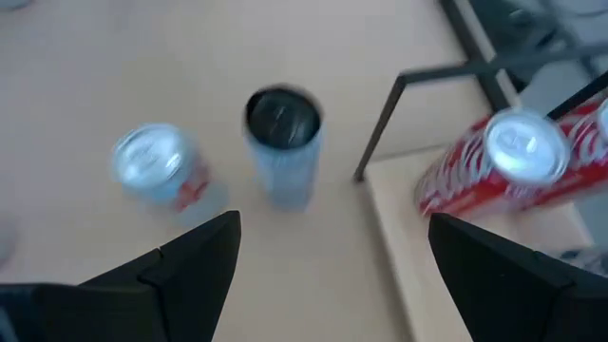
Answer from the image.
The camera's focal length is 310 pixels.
left or right from the gripper to the canned beverage @ (x=505, y=161) ... right
hand-cam up/down offset from the tool axis to the silver can @ (x=526, y=146) ... up: 0.3 centimeters
lateral move to align with the silver can @ (x=526, y=146) ... right: 12.9 centimeters
fingertip plane to the canned beverage @ (x=505, y=161) ... 9.0 centimeters
